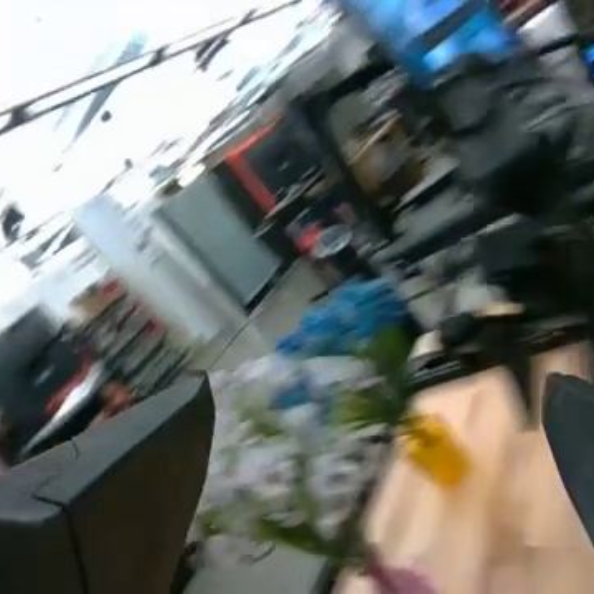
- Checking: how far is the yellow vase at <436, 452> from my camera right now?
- 70 cm
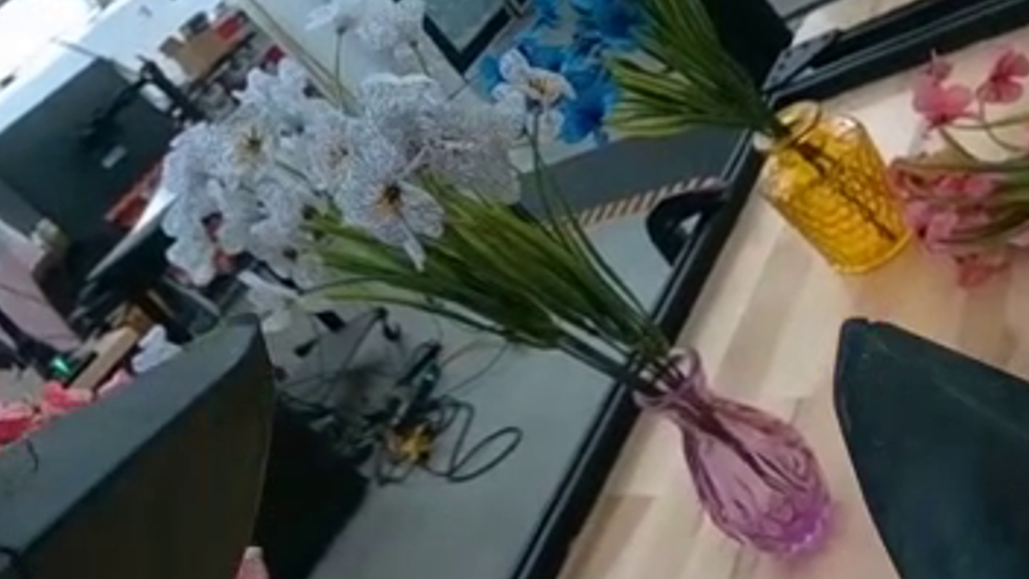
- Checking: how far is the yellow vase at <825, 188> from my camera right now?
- 57 cm
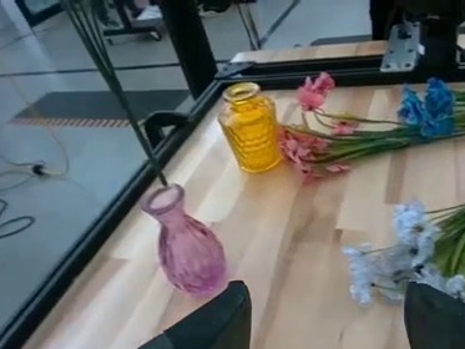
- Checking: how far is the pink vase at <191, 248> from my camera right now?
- 36 cm
